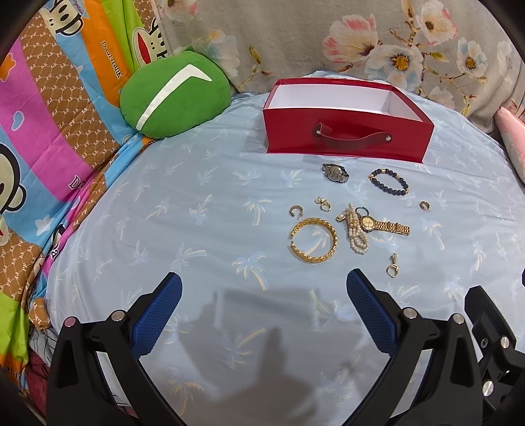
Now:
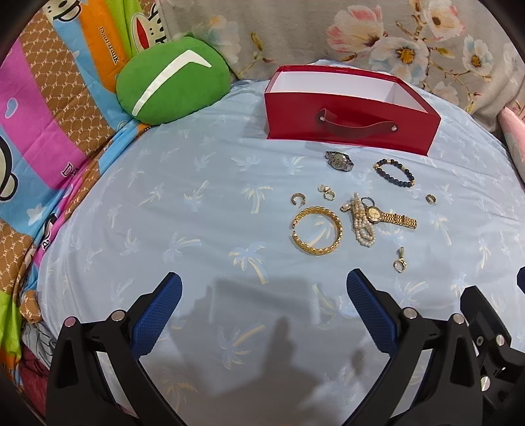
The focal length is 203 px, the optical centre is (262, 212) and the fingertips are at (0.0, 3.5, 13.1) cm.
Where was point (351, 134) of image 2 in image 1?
[347, 146]
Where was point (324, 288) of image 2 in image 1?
[321, 294]
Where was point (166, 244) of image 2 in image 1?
[173, 255]
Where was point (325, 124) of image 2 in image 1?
[322, 138]
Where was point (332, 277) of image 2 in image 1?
[327, 283]
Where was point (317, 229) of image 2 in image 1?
[314, 239]
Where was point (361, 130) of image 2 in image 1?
[356, 142]
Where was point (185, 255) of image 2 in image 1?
[192, 264]
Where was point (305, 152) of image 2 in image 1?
[303, 165]
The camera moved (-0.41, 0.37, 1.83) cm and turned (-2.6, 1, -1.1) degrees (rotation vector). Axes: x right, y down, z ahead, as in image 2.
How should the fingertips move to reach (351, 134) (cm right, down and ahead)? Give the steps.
Match in image 1: (347, 146)
Lens distortion: too large to triangulate
Depth by eye ≈ 28.1 cm
Right of the camera ≈ 14.1 cm
Down from the camera ≈ -12.4 cm
Offset = (right, down, depth) - fingertips = (14.1, -12.4, 28.1) - (0.0, 3.5, 13.1) = (14.1, -15.9, 15.0) cm
Between the fingers? no
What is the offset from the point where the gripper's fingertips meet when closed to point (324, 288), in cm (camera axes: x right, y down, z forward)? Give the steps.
Match in image 1: (321, 294)
Lens distortion: small
Without the rotation = (321, 294) rotated by (2.6, -1, 1.1) degrees = (315, 284)
Parallax in x = 315 - 324 = -9 px, too small to triangulate
Depth by eye ≈ 17.9 cm
Right of the camera ≈ 6.0 cm
Down from the camera ≈ 7.3 cm
Offset = (right, down, depth) - fingertips = (6.0, 7.3, 17.9) - (0.0, 3.5, 13.1) = (6.0, 3.8, 4.8) cm
Between the fingers? no
